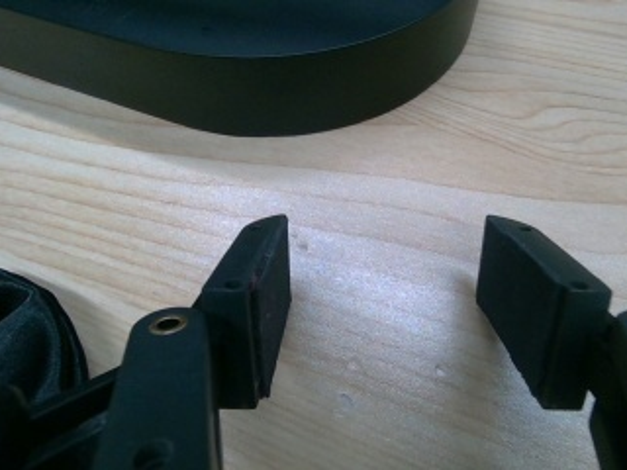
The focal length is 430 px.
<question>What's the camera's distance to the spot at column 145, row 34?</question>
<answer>164 mm</answer>
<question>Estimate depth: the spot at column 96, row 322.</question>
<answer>111 mm</answer>
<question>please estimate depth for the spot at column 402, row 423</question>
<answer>93 mm</answer>
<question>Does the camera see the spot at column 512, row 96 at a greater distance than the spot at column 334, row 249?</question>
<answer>yes</answer>
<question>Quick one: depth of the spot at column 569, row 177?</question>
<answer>121 mm</answer>
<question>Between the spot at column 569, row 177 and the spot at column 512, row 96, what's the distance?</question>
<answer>36 mm</answer>
